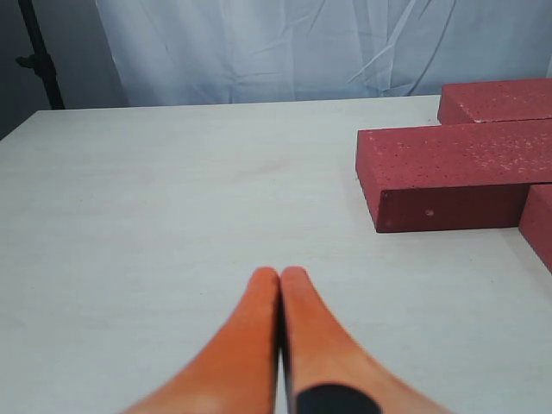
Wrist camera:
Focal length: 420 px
point (392, 254) depth (from camera) ... 375 mm.
estimated depth of point (153, 191) ... 482 mm.
dark stand position in the image ... (34, 60)
